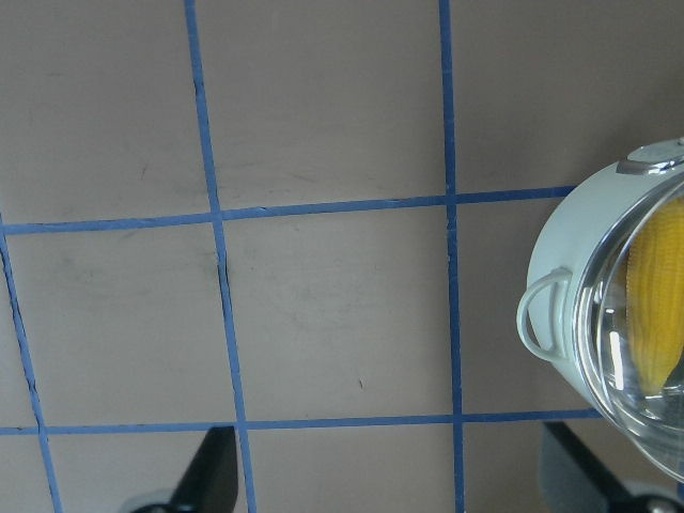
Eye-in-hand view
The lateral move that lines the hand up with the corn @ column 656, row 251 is 24.2 centimeters right.
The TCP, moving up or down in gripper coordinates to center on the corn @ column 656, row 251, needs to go 3.7 centimeters up.
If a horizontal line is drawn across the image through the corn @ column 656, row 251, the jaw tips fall below it.
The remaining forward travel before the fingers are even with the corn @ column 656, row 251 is 24.6 centimeters.
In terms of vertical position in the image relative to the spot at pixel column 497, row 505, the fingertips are further up.
